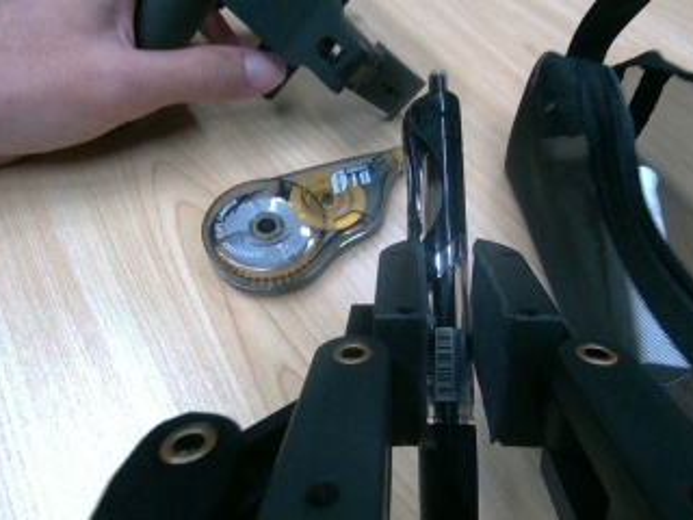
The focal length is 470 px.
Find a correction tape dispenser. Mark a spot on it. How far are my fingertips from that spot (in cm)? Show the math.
Where the fingertips would meet: at (437, 287), depth ≈ 11.2 cm
Correction tape dispenser: at (295, 219), depth ≈ 18.5 cm
Forward = object depth - fingertip depth = 18.5 - 11.2 = 7.3 cm
Right of the fingertips ≈ -5.0 cm
Down from the fingertips ≈ -2.2 cm
Straight-line distance = sqrt(forward^2 + right^2 + down^2) = sqrt(7.3^2 + (-5.0)^2 + (-2.2)^2) = 9.1 cm
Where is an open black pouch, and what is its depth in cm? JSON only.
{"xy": [633, 217], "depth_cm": 11.5}
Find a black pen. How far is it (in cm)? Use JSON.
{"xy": [436, 185], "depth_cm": 11.7}
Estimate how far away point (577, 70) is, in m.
0.167
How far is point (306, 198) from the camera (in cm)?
19.1
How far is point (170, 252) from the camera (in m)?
0.187
